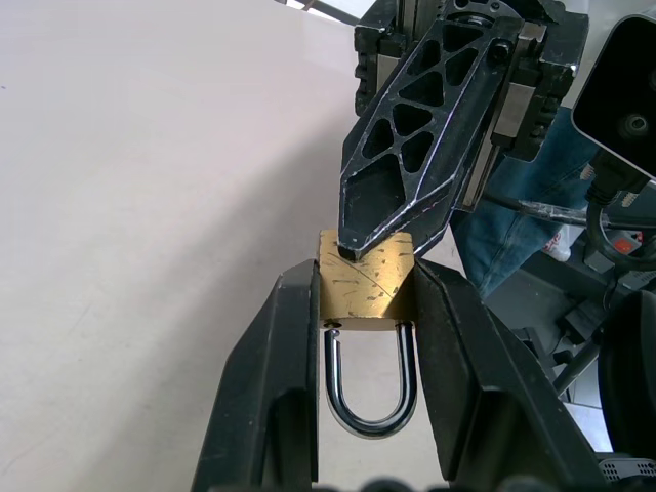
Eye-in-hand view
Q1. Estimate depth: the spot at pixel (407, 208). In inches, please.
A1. Approx. 3.3in

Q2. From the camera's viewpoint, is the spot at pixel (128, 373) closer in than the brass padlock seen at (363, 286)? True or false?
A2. False

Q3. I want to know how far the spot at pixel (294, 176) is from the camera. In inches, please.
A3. Approx. 11.4in

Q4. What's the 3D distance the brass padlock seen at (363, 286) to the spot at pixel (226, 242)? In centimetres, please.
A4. Approx. 15.5cm

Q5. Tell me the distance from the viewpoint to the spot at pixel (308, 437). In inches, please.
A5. Approx. 2.6in

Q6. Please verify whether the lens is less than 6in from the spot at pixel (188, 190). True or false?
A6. False

